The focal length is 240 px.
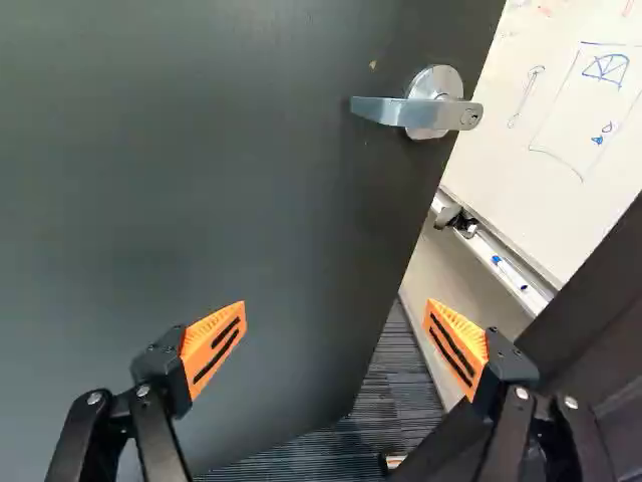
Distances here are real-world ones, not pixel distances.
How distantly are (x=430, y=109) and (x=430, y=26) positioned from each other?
10.9 centimetres

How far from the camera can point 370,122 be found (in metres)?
0.296

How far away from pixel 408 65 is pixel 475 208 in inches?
25.31

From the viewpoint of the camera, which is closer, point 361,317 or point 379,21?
point 379,21

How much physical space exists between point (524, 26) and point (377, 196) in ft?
2.277

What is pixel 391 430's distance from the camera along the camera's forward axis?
2.966 ft

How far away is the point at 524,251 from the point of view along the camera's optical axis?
2.051ft

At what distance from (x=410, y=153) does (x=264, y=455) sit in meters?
1.001

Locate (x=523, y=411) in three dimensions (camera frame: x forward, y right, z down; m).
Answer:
(0.096, 0.079, 0.065)

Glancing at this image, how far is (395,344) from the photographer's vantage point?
1176 mm

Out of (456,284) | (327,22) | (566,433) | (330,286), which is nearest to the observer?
(566,433)

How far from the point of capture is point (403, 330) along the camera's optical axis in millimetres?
1238

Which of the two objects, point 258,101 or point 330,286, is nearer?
point 258,101

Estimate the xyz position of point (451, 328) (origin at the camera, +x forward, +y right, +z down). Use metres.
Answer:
(0.144, 0.074, 0.046)

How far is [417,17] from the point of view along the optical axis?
9.84 inches

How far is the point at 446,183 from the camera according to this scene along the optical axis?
0.910 metres

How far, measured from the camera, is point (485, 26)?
28.2cm
